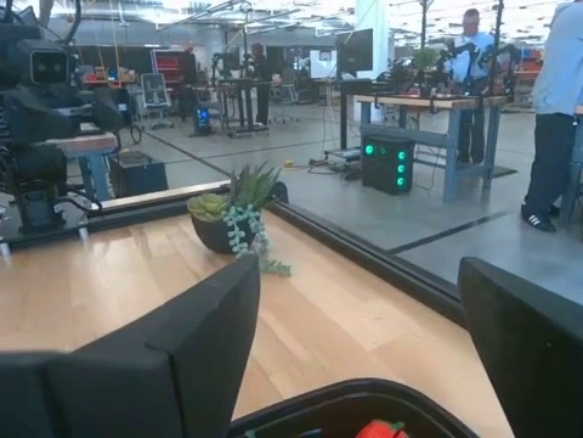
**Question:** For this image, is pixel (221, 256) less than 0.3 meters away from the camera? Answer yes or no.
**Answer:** no

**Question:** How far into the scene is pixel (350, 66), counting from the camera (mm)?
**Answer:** 3535 millimeters

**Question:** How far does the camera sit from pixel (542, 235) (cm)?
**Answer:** 253.5 centimeters

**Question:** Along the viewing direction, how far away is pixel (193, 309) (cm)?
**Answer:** 7.5 centimeters

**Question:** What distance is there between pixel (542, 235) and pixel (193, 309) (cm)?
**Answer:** 300.3 centimeters

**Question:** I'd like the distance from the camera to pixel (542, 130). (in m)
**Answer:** 2.472 meters

